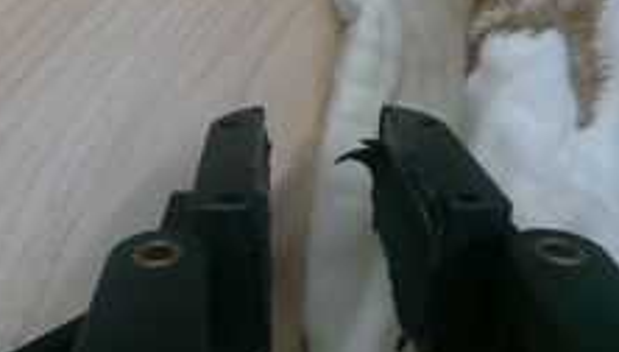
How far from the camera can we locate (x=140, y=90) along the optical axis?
12.2 centimetres

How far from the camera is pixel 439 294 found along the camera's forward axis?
79 mm

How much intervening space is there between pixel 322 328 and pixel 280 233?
0.019 m

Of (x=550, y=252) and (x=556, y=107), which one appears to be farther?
(x=556, y=107)

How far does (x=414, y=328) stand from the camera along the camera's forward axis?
3.29 inches

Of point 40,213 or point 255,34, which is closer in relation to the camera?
point 40,213

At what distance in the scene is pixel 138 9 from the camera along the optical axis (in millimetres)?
128

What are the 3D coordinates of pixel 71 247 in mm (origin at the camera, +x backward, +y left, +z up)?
(-109, 44, -13)

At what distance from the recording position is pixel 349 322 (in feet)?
0.355

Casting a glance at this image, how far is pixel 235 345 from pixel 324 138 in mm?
52

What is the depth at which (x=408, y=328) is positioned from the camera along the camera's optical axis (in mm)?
85

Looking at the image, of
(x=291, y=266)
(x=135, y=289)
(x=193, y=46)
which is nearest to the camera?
(x=135, y=289)

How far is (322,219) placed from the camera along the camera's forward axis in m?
0.103

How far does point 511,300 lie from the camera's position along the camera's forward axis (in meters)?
0.073

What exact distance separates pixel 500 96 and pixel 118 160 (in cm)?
7.1

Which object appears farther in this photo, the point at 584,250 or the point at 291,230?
the point at 291,230

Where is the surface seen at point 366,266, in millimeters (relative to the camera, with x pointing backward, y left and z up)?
(-101, -9, -15)

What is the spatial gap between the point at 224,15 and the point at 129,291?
82mm

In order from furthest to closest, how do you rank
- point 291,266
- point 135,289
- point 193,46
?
point 193,46 > point 291,266 > point 135,289

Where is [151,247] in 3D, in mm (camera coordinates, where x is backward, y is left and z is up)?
(-73, 19, -9)

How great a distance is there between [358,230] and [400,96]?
1.24 inches

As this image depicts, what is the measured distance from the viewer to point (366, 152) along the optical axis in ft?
0.344

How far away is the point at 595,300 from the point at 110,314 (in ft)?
0.169
